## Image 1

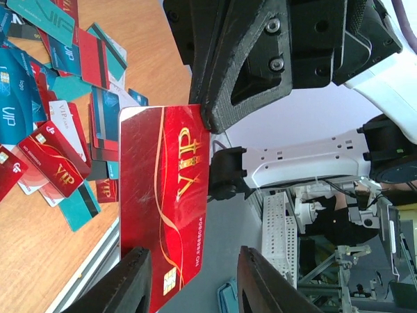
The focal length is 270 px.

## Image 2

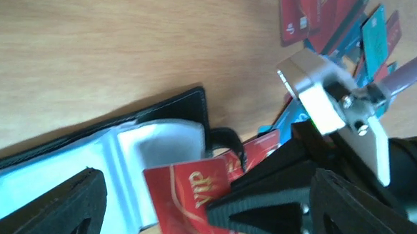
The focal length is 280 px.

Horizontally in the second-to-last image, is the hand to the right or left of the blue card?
right

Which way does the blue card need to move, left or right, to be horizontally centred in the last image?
left

